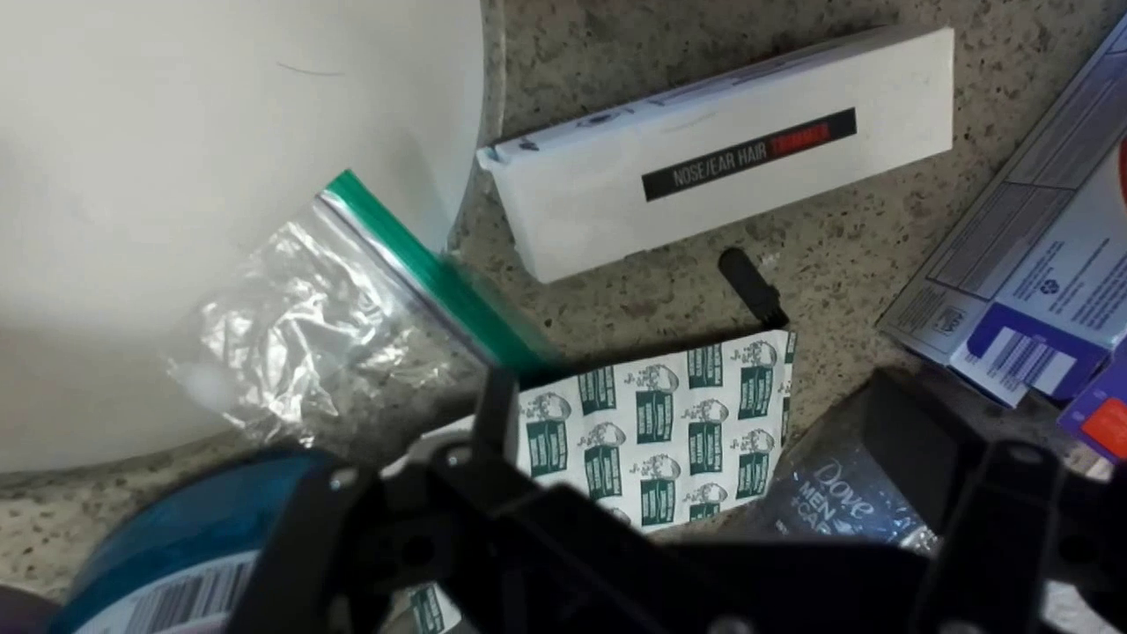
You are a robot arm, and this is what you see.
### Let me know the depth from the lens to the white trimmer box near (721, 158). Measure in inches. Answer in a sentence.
The camera is separated from the white trimmer box near (721, 158) by 8.1 inches.

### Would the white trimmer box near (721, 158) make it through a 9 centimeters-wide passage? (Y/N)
Y

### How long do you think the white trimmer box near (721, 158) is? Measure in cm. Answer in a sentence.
Along its longest axis, the white trimmer box near (721, 158) measures 15.7 centimeters.

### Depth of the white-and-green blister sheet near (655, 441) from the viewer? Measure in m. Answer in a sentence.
The distance between the lens and the white-and-green blister sheet near (655, 441) is 0.284 meters.

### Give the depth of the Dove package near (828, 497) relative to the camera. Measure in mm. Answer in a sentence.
The Dove package near (828, 497) appears at a camera distance of 294 millimeters.

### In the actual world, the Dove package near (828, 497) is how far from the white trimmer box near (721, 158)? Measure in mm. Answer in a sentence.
The segment joining the Dove package near (828, 497) and the white trimmer box near (721, 158) has a length of 174 millimeters.

